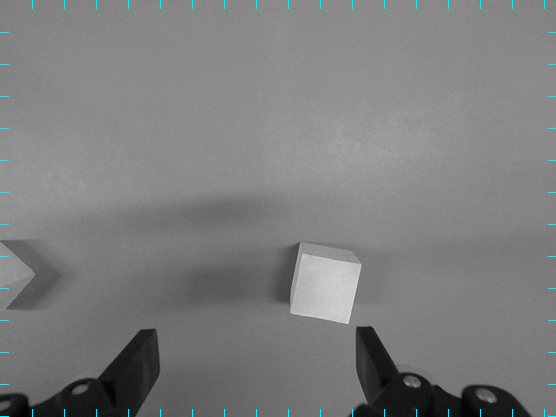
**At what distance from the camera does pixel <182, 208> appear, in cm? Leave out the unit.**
37.9

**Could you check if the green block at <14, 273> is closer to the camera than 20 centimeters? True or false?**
False.

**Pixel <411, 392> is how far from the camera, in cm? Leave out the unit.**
9.9

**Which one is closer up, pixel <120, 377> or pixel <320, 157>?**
pixel <120, 377>

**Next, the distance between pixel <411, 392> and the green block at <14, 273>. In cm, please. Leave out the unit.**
43.6

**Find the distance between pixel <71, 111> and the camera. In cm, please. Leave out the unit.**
37.3

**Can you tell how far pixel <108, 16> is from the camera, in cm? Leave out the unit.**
36.1

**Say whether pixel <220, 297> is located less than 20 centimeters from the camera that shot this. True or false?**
False.

